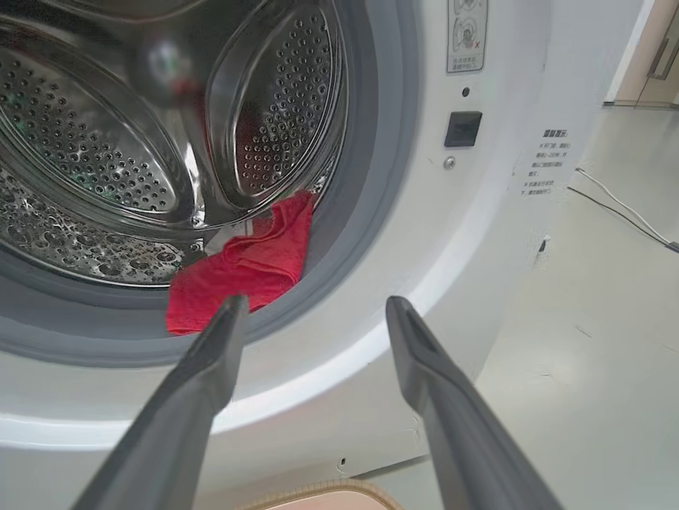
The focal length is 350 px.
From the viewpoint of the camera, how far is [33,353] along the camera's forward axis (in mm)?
211

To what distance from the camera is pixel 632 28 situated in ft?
0.591

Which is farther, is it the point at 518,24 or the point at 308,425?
the point at 308,425

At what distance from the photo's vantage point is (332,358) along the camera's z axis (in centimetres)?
28.1

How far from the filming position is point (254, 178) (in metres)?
0.556

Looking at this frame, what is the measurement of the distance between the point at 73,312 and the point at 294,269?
0.517 ft

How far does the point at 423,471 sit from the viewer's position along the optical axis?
505 mm

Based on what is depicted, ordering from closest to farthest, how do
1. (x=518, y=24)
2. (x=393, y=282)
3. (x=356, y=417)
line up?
1. (x=518, y=24)
2. (x=393, y=282)
3. (x=356, y=417)

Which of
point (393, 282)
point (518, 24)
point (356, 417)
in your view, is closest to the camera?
point (518, 24)

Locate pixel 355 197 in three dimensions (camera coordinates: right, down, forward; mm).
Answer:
(10, -35, 215)

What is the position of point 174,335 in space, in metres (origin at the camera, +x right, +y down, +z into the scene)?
(-0.122, 0.059, 0.246)

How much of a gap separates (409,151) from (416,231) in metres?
0.058

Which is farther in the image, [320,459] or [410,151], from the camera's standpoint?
[320,459]

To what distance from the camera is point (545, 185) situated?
228mm

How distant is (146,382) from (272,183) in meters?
0.377

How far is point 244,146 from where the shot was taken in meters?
0.525

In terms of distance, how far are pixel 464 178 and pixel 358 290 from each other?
10.6cm

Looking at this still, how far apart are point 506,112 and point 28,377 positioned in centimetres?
35.2

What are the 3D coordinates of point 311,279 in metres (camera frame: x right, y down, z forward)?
(-0.020, 0.018, 0.246)

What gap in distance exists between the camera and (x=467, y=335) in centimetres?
31.3

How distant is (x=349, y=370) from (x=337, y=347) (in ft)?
0.107

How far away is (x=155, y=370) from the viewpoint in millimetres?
256

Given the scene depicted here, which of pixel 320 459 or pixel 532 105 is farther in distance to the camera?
pixel 320 459
